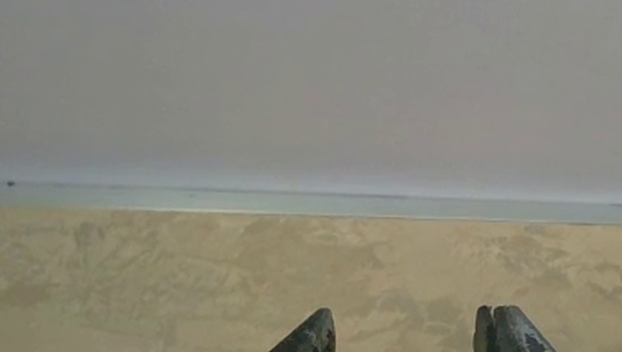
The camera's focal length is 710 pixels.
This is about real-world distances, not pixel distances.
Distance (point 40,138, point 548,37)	39.0 cm
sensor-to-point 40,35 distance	51.0 cm
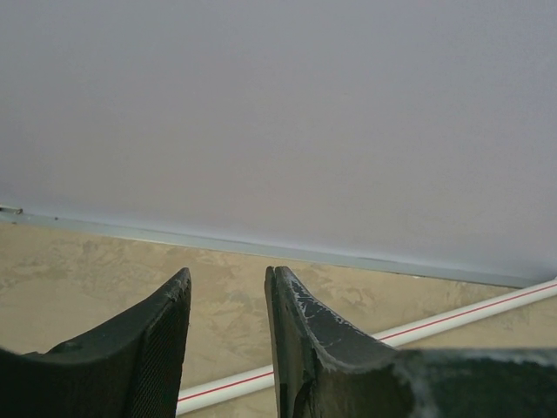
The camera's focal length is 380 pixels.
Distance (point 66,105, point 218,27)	21.1 cm
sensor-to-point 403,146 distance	48.1 cm
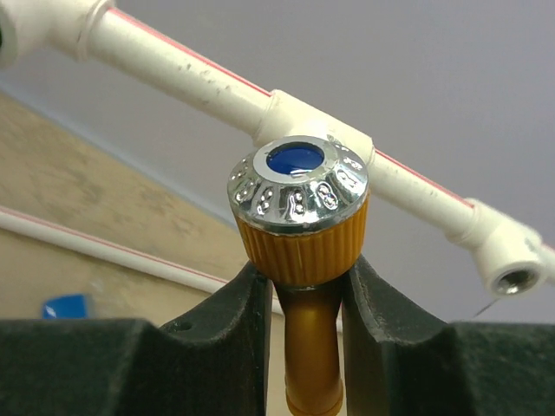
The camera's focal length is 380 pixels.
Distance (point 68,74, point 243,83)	61.6 cm
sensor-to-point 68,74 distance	68.6 cm
